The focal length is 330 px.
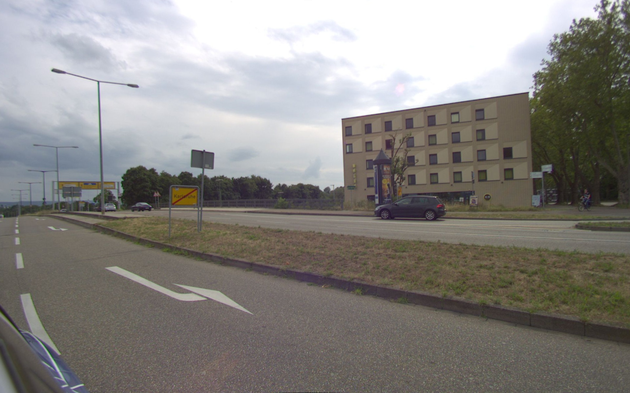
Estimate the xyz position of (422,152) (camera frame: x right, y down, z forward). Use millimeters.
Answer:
(16461, -6097, 48050)

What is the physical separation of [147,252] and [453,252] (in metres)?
8.18

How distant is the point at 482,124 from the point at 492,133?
1.82 metres

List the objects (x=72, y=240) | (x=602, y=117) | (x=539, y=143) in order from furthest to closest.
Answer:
1. (x=539, y=143)
2. (x=602, y=117)
3. (x=72, y=240)

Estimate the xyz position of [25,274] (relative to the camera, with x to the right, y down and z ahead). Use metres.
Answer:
(-5.88, 1.59, 6.76)

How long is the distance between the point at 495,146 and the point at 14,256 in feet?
161

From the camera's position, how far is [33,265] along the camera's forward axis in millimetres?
7741

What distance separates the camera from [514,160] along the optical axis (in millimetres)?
43390

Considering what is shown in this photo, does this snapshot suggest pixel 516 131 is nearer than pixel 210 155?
No

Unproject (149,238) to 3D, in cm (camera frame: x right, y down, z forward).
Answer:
(-556, 147, 1131)

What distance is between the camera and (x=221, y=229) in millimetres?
12121

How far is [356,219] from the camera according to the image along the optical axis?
21484 millimetres

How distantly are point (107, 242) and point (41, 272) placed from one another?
5446 millimetres

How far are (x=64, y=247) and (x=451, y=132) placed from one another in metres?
46.7

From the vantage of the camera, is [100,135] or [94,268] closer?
[94,268]

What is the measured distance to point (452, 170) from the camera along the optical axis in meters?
46.3

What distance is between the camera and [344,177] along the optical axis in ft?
173

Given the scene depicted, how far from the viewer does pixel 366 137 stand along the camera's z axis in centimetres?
5135

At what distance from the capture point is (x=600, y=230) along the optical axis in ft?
39.3

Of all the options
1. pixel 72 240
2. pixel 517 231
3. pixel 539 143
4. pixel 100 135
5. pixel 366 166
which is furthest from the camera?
pixel 539 143

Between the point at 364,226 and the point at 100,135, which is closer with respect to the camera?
the point at 364,226

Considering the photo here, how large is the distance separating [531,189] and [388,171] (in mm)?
25772

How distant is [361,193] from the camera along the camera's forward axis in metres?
51.6
